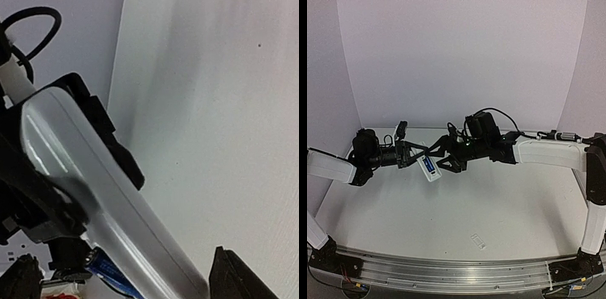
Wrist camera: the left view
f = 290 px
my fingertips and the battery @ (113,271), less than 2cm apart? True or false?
true
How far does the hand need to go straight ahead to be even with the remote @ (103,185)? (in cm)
1.0cm
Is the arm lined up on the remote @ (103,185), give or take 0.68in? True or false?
false
